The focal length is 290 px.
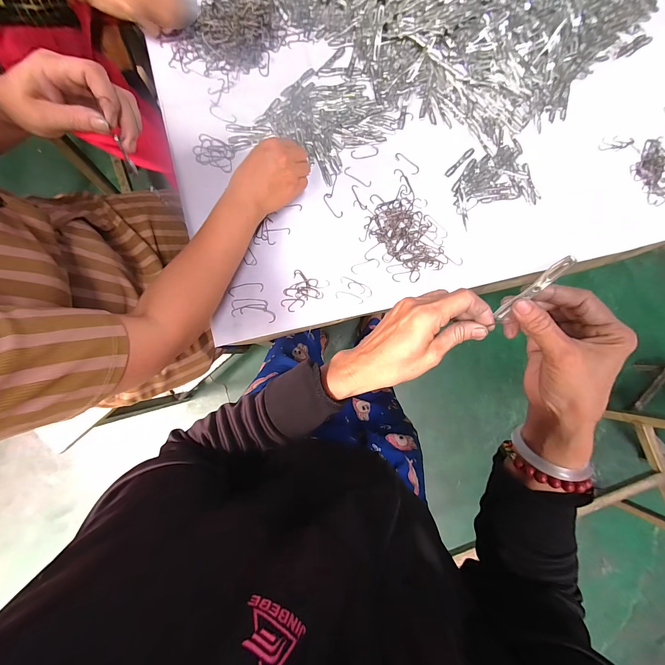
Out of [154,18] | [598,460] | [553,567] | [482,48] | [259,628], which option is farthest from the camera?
[598,460]

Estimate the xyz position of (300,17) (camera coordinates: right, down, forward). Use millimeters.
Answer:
(-51, -501, 468)

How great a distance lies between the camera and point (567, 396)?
231 millimetres

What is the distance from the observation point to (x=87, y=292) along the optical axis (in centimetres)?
36.0

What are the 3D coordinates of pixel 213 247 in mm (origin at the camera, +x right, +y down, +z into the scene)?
(-140, -100, 346)

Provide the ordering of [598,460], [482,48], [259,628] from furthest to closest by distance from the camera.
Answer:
[598,460] → [482,48] → [259,628]

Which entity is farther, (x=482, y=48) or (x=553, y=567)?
(x=482, y=48)

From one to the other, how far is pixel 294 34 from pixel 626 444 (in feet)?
5.940

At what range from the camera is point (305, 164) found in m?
0.400

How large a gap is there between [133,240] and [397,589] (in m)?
0.589

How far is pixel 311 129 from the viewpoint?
44.7 cm

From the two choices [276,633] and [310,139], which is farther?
[310,139]

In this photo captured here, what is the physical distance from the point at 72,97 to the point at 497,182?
0.548 meters

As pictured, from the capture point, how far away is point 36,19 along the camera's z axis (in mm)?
402

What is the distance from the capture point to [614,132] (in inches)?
19.63

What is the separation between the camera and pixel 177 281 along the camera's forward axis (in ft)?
1.048

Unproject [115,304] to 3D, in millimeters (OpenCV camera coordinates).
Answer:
(-294, -38, 398)

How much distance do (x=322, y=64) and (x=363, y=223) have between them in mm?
268

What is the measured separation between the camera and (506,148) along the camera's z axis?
0.475m

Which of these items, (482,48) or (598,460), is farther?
(598,460)

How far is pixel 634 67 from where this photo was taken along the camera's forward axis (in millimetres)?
515

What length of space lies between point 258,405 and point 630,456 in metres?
1.719
